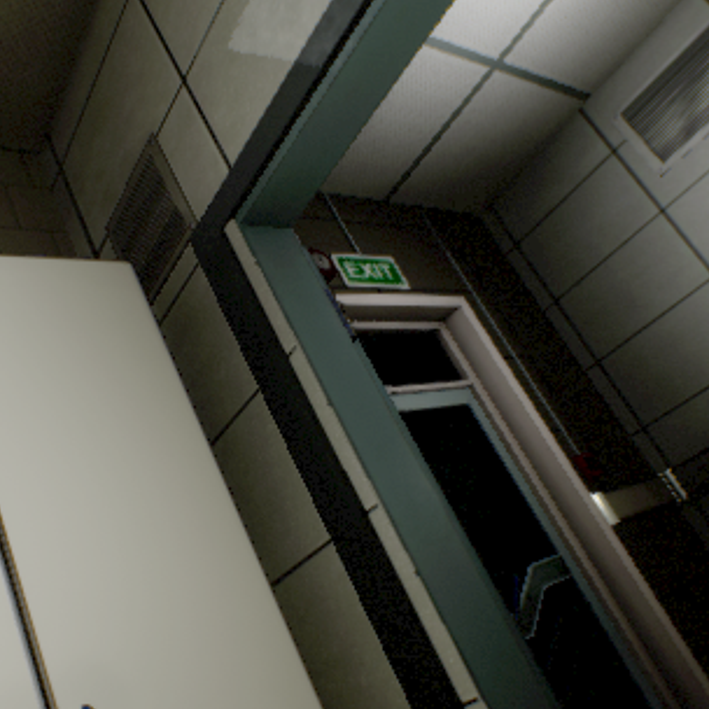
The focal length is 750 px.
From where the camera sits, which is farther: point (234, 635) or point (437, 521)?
point (437, 521)

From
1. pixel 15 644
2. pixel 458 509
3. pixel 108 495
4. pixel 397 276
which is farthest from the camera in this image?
pixel 397 276

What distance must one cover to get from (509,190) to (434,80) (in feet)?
4.70

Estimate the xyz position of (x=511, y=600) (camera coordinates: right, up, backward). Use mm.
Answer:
(702, -1141, -3463)

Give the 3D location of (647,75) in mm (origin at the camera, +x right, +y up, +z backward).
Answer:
(1642, 1581, -4679)

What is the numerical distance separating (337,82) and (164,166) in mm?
774

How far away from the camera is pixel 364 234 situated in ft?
14.5

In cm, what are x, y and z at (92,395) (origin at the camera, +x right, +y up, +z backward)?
(-67, -11, -181)

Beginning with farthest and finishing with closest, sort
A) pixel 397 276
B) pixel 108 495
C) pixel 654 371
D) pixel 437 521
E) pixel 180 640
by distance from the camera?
pixel 654 371
pixel 397 276
pixel 437 521
pixel 108 495
pixel 180 640

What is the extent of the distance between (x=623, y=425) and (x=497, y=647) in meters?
3.29

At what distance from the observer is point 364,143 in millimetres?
4198

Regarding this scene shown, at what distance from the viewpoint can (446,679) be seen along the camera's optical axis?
169cm

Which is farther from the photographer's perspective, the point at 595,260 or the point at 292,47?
the point at 595,260

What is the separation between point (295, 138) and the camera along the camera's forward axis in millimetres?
2034

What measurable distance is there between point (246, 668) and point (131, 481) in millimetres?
508

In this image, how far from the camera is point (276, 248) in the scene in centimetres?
225

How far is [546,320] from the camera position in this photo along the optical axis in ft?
16.7

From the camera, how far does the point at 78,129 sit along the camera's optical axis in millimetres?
2904

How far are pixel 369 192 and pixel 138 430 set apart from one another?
3.06 m

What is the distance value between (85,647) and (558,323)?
4.17 metres

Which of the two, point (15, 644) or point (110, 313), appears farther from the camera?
point (110, 313)

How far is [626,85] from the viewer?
4766 mm

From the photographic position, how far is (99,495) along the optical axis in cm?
165
